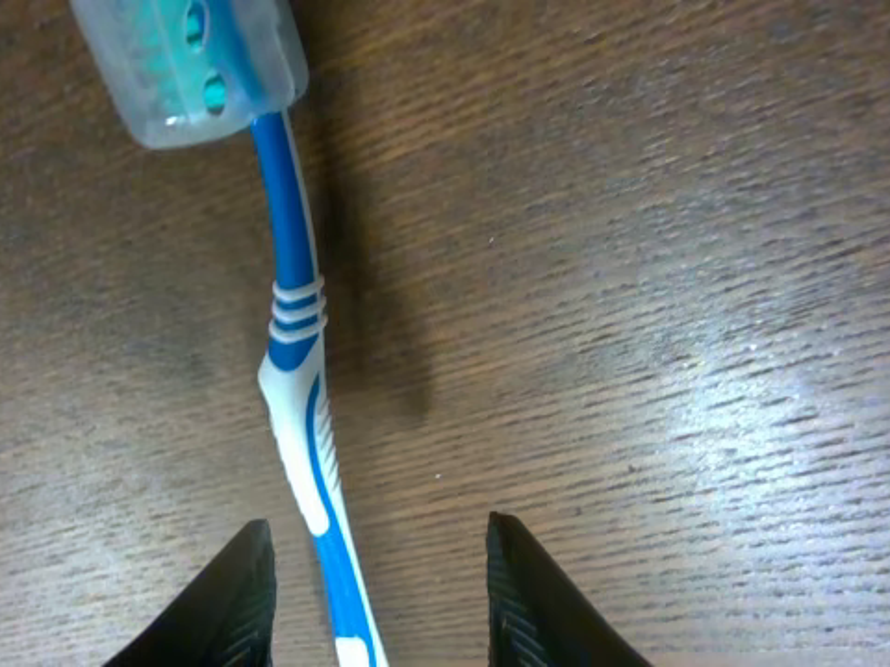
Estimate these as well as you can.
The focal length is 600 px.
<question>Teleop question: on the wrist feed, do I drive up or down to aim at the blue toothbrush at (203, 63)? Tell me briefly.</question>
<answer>Up, in its own frame.</answer>
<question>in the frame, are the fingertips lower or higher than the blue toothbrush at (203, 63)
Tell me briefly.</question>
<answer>In the frame, the fingertips appear lower than the blue toothbrush at (203, 63).</answer>
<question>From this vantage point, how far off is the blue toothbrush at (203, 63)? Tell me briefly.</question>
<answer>Depth: 7.6 centimetres.</answer>
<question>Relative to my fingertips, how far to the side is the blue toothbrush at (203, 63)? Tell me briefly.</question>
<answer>2.0 centimetres to the left.</answer>
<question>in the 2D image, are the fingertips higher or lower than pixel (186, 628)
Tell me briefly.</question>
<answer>In the 2D image, the fingertips appear higher than pixel (186, 628).</answer>
